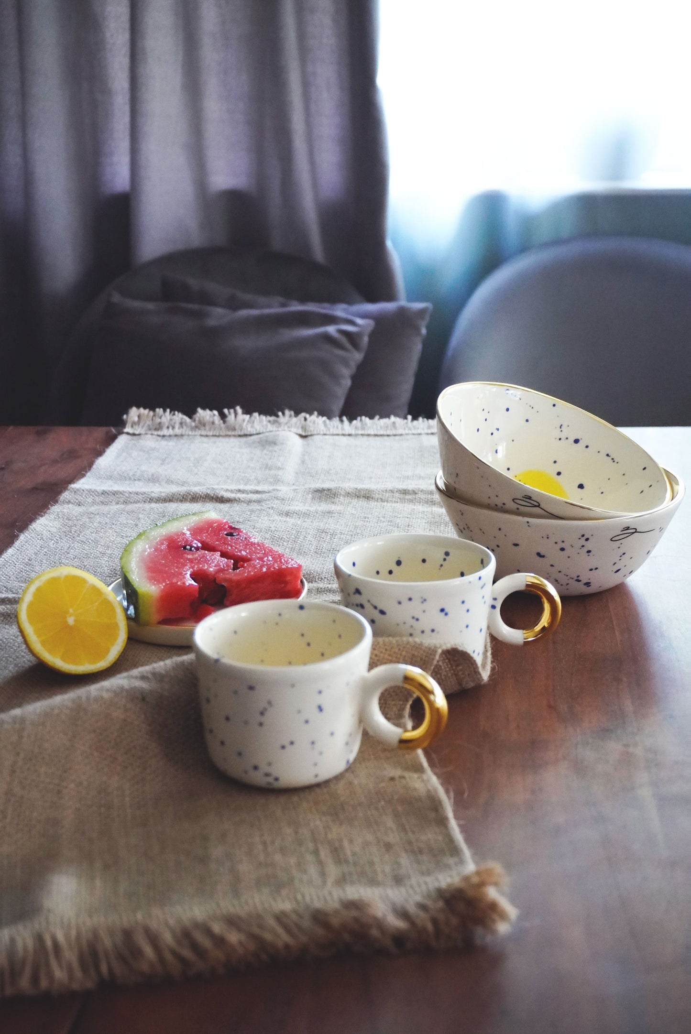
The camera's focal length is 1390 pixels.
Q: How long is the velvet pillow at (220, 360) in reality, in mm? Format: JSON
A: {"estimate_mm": 356}
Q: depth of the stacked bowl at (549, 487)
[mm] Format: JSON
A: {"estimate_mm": 1027}
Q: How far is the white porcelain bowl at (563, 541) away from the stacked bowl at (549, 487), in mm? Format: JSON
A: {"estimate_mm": 122}
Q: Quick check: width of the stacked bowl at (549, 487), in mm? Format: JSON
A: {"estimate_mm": 175}
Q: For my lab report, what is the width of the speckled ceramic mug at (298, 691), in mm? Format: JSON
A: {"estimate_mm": 130}
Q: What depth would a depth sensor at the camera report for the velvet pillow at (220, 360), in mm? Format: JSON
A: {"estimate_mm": 1805}
